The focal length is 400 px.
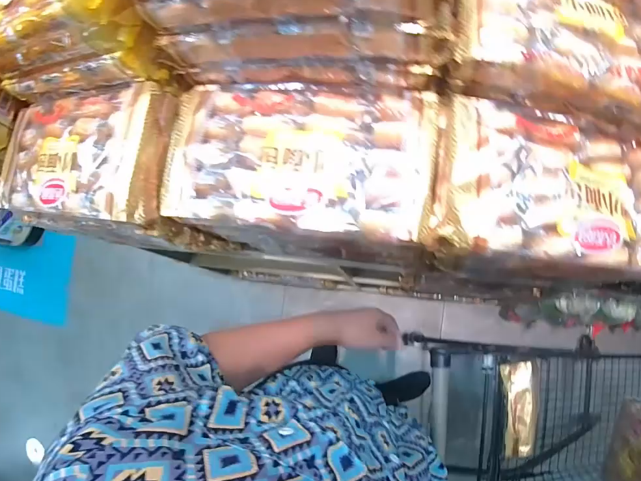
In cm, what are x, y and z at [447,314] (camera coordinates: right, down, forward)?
(46.5, 26.5, 139.4)

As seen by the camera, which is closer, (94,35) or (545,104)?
(94,35)

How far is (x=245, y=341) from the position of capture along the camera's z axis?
0.46 meters

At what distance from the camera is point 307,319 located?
0.51m

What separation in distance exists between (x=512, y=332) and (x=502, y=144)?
3.692 feet

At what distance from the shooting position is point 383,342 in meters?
0.57

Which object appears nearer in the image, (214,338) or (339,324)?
(214,338)

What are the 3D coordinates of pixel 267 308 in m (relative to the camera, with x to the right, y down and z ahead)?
(-0.199, 0.256, 1.494)

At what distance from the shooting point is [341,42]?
16.12 inches

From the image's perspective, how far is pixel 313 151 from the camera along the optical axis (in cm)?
46.5

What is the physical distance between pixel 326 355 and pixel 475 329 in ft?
1.83

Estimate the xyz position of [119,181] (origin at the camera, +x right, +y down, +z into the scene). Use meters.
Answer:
(-0.253, -0.077, 0.456)

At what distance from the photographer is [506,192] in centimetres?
43.0

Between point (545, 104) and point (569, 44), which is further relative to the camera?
point (545, 104)

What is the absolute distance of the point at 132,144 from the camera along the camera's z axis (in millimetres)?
458

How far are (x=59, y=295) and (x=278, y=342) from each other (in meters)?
1.70

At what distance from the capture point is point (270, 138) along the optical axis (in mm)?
471

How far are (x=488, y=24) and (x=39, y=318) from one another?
216.5 cm

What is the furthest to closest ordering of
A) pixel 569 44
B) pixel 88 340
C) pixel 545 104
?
pixel 88 340, pixel 545 104, pixel 569 44

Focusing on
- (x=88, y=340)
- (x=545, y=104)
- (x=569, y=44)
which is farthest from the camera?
(x=88, y=340)

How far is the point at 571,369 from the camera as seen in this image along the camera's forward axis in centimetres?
93.6

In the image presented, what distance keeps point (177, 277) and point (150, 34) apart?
1190mm

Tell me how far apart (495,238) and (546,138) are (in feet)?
0.50
